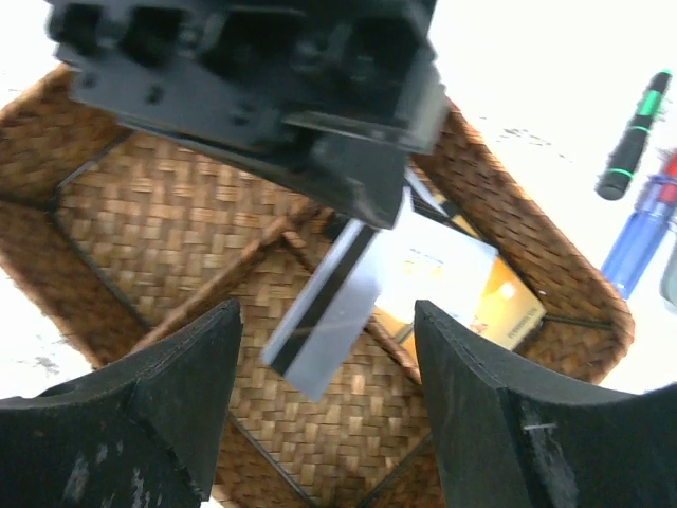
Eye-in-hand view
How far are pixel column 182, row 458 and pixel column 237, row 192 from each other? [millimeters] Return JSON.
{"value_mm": 177}
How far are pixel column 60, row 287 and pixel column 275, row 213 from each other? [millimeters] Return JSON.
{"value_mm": 116}
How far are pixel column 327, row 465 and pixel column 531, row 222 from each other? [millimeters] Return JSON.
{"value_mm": 181}
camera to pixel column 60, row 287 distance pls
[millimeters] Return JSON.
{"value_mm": 187}
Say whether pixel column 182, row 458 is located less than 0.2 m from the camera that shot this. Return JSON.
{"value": true}
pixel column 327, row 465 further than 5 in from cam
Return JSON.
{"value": true}
